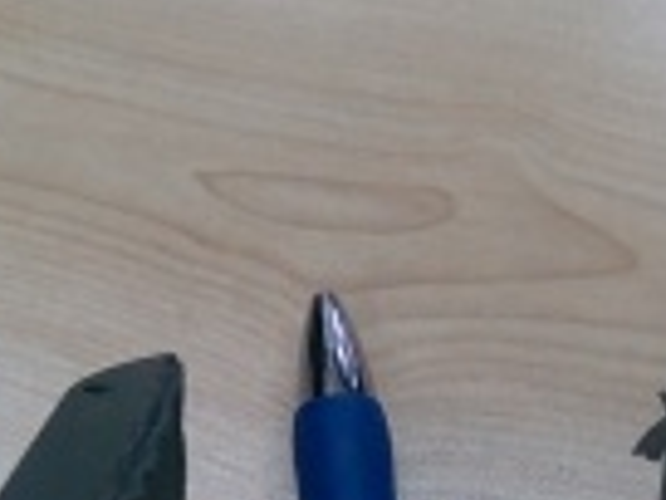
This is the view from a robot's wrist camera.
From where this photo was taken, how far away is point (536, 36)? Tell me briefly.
Depth: 168 mm.
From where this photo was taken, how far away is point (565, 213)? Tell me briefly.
Depth: 149 mm.
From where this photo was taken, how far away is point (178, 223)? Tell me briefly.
Depth: 153 mm.
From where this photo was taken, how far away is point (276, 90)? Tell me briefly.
Depth: 165 mm.
